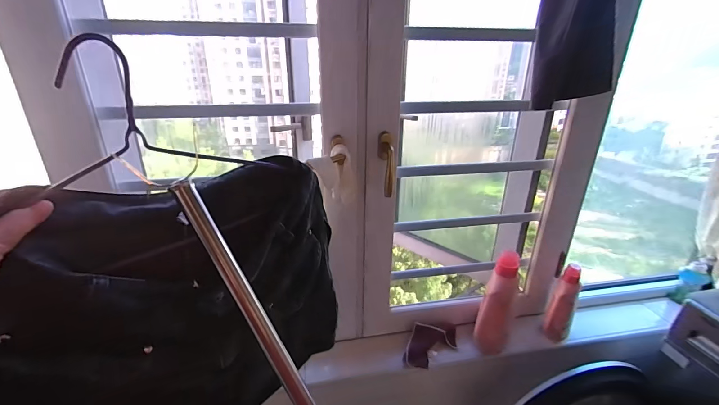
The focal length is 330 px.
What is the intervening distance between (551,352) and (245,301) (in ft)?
3.17

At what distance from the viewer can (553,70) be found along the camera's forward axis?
1.828ft

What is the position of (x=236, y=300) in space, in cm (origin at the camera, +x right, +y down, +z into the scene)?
(-12.6, 10.0, 34.0)

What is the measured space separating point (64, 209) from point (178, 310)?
14.6 cm

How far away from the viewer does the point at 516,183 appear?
1.05 metres

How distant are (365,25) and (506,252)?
657mm

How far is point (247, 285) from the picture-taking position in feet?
1.13

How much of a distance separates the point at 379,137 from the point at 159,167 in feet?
1.96

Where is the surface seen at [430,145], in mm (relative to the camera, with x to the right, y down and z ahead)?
(268, -215, 1263)

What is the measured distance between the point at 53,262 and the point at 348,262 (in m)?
0.68

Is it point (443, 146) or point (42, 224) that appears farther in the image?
point (443, 146)

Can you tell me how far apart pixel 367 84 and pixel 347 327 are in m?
0.69

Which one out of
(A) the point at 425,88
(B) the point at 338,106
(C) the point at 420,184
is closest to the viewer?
(B) the point at 338,106

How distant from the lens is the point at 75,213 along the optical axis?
0.999 ft

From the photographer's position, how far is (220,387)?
0.47 meters

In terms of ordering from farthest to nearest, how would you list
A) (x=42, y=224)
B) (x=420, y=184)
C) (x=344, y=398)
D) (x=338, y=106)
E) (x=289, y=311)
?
(x=420, y=184)
(x=344, y=398)
(x=338, y=106)
(x=289, y=311)
(x=42, y=224)

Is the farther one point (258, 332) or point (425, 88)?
point (425, 88)

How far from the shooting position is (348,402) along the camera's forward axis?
1.17 metres

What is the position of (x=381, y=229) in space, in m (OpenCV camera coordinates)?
(0.058, 0.073, 0.885)

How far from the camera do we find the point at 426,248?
4.673 ft

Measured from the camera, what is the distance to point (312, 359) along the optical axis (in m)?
1.08

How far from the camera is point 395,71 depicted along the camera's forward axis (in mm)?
726
